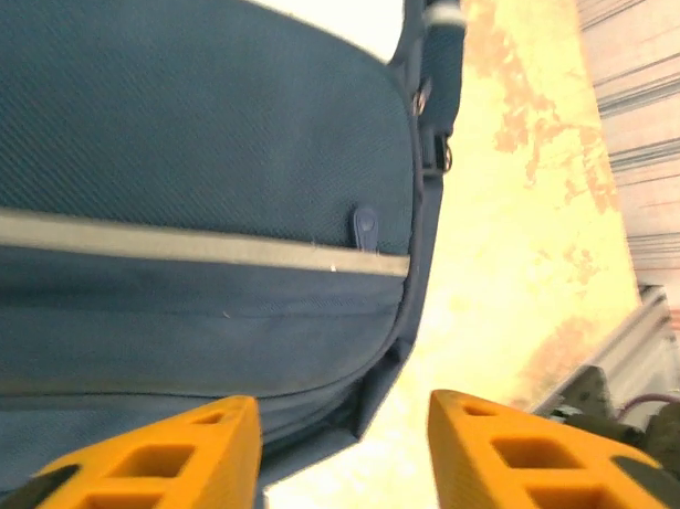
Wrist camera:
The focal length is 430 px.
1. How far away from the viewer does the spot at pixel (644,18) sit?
approximately 50.9 centimeters
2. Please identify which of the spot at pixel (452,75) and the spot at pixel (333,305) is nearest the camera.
the spot at pixel (333,305)
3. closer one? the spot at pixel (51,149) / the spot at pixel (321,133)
the spot at pixel (51,149)
